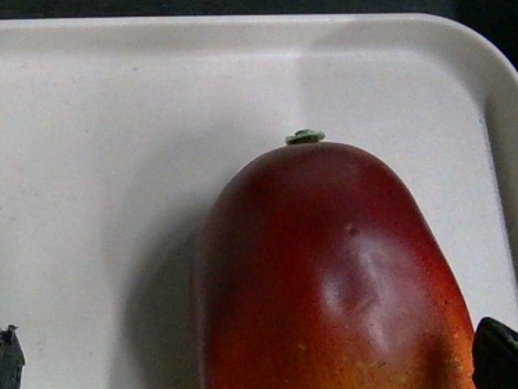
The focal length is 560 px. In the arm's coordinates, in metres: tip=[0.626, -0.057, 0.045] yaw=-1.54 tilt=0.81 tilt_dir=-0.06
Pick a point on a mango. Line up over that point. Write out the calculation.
Mango: pixel (349, 360)
Where the gripper would land: (235, 348)
Error right in the image ≈ 0.020 m
Error up in the image ≈ -0.003 m
Image right, in the arm's axes = (cos(yaw), sin(yaw)) = (cos(-1.54), sin(-1.54)) = (0.031, -1.000)
Image up, in the arm's axes = (-sin(yaw), cos(yaw)) = (1.000, 0.031)
Move = error right * image right + error up * image up = 0.020 * (0.031, -1.000) + (-0.003) * (1.000, 0.031) = (-0.002, -0.020) m
Target = tip + move = (0.626, -0.057) + (-0.002, -0.020) = (0.624, -0.077) m
Distance to move = sqrt((-0.002)^2 + (-0.020)^2) = 0.02010 m
Lined up to begin with (within 0.02 m)? 0.02010 >= 0.02, so no
